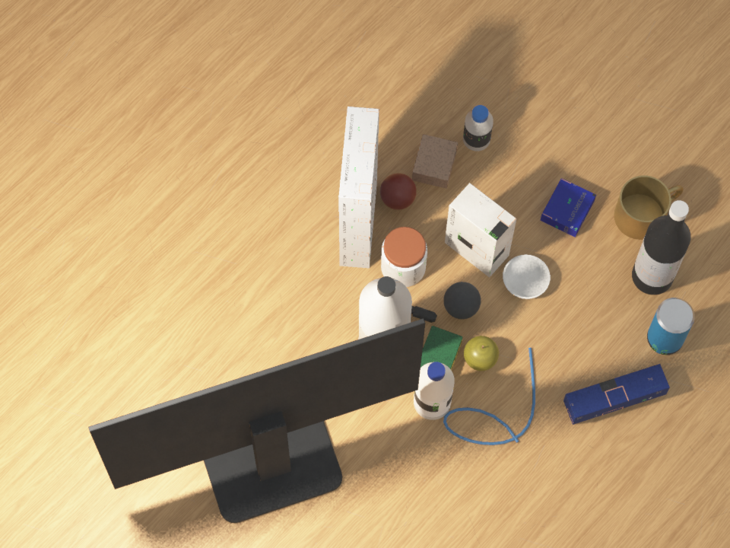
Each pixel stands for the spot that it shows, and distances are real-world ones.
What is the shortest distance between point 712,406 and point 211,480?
2.918 ft

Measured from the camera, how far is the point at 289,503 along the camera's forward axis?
128.36 inches

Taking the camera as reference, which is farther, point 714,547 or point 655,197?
point 655,197

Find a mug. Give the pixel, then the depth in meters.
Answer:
(642, 205), 3.478 meters

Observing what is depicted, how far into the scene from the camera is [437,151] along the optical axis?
11.413ft

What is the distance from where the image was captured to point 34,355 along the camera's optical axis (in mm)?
3366

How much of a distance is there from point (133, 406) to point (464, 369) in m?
0.59

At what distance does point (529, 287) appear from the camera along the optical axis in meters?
3.42

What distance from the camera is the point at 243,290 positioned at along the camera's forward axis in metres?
3.42

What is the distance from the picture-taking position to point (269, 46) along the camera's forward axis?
359.8 centimetres

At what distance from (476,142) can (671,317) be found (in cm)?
50.0

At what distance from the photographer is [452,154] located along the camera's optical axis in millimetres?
3476

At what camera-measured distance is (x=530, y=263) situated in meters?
3.43

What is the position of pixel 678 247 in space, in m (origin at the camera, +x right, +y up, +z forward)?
(0.535, 0.045, 3.234)

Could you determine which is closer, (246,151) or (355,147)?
(355,147)

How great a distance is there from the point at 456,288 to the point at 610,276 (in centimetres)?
29.3

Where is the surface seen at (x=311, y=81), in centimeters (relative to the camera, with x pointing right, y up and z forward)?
(-10.1, 36.1, 357.1)

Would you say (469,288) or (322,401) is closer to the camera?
(322,401)

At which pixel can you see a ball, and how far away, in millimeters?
(461, 300), 3342 millimeters
